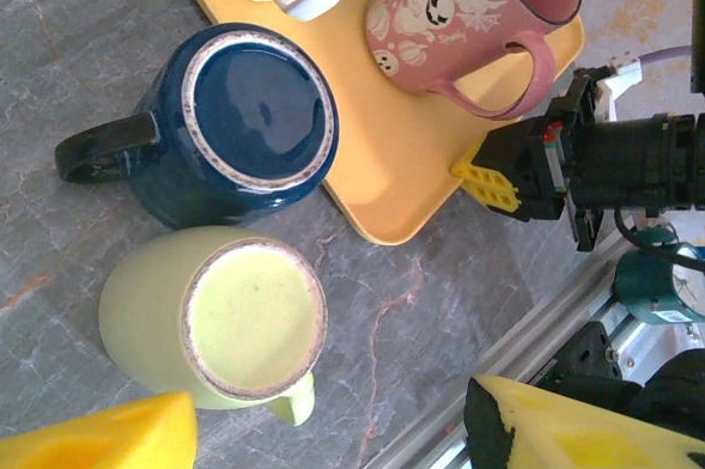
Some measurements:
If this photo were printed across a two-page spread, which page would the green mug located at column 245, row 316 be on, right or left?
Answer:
Left
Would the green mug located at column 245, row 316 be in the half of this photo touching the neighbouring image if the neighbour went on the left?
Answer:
Yes
